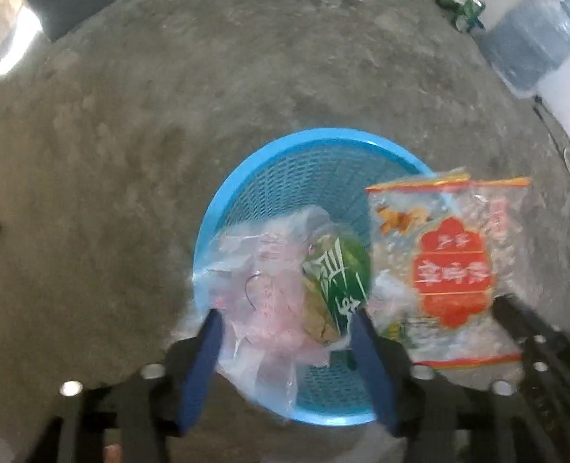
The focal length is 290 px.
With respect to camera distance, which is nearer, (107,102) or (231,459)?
(231,459)

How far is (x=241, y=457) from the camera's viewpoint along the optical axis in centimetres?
34.7

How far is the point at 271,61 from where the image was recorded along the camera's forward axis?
497 mm

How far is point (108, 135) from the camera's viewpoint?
41.5cm

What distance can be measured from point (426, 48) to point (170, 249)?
0.790 metres

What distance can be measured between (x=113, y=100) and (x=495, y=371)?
0.913 metres

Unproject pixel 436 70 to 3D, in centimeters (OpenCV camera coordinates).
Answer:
(38.4, -41.8, 58.4)

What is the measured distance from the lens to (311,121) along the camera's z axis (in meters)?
0.476

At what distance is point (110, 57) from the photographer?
45.0 cm

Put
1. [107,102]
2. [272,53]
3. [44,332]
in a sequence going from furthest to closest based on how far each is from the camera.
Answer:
[272,53], [107,102], [44,332]

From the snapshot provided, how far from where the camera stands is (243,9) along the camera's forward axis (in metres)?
0.528

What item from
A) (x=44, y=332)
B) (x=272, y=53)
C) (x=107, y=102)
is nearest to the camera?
(x=44, y=332)

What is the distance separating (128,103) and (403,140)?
20.29 inches

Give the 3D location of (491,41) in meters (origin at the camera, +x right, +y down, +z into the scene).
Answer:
(0.692, -0.658, 0.627)

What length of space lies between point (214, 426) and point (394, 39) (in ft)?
2.973

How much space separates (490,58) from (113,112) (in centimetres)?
108.9

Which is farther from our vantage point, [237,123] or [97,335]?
[237,123]

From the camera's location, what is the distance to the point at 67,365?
32.8cm

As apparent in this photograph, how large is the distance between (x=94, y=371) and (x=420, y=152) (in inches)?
27.06

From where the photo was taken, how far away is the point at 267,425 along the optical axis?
0.365 metres

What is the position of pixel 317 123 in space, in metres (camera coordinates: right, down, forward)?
(0.056, -0.188, 0.478)

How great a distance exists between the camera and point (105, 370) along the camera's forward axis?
13.42 inches

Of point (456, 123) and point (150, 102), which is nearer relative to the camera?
point (150, 102)
